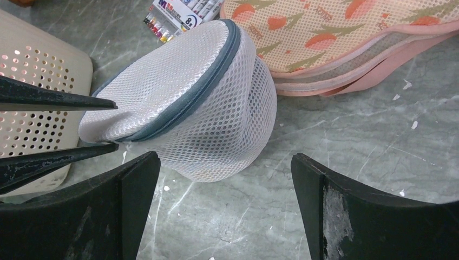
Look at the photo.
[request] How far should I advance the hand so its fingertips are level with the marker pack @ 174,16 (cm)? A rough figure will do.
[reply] 25 centimeters
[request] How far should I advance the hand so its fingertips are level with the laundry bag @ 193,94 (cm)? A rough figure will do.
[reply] 3 centimeters
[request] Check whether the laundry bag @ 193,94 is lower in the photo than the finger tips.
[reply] no
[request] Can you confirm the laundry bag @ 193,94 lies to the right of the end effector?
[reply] no
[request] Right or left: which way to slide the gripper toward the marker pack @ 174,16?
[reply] left
